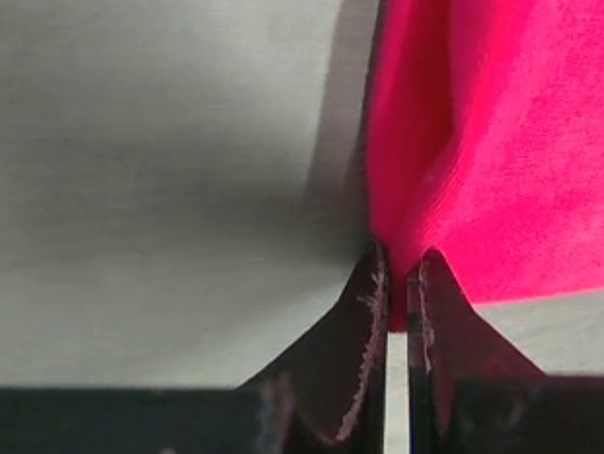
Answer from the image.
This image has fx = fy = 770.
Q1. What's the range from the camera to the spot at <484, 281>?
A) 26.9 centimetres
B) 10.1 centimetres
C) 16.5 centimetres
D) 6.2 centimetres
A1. C)

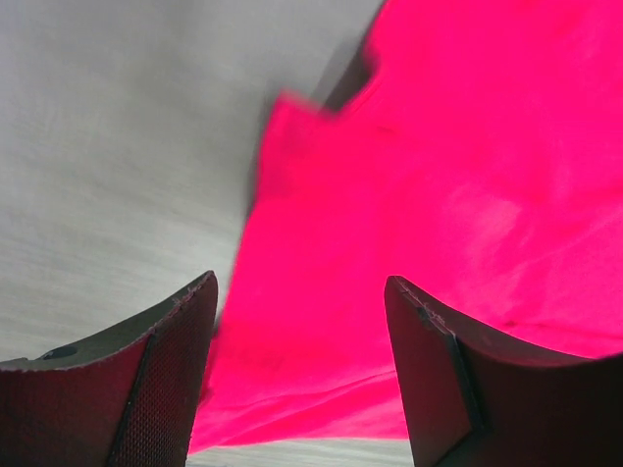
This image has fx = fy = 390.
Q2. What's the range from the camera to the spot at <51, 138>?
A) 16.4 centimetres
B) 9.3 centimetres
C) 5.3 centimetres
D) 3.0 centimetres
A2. A)

